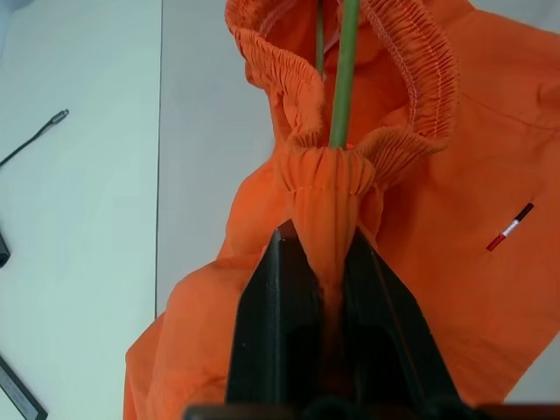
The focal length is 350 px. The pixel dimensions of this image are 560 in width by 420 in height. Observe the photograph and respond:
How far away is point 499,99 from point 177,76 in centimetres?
31.2

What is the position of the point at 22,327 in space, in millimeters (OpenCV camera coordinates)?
(-272, 121, 364)

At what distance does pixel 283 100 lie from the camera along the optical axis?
129 millimetres

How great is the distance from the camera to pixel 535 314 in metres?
0.18

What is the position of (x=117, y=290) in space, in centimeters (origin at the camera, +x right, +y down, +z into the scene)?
(-15.0, 7.2, 32.0)

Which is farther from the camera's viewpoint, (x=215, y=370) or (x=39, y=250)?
(x=39, y=250)

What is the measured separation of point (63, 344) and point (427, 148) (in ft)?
1.21

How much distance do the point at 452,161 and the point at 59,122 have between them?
1.568 ft

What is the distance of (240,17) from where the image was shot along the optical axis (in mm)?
140

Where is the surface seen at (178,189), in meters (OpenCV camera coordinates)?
(-0.096, -0.023, 0.328)

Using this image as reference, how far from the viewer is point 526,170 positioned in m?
0.20

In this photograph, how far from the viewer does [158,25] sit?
0.43 meters

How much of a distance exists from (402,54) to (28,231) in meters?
0.46

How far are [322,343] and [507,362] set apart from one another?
0.552 ft

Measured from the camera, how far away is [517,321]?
0.18 meters

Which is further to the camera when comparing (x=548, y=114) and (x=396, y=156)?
(x=548, y=114)

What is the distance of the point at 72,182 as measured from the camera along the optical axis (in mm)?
404

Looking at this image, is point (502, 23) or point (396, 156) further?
point (502, 23)

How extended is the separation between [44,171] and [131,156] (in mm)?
155

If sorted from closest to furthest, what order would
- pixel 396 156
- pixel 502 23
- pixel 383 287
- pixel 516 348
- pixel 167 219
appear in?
pixel 383 287
pixel 396 156
pixel 516 348
pixel 502 23
pixel 167 219

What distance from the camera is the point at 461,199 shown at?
208 mm

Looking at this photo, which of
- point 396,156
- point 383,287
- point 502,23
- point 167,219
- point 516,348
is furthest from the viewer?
point 167,219

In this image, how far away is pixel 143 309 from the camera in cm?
30.1
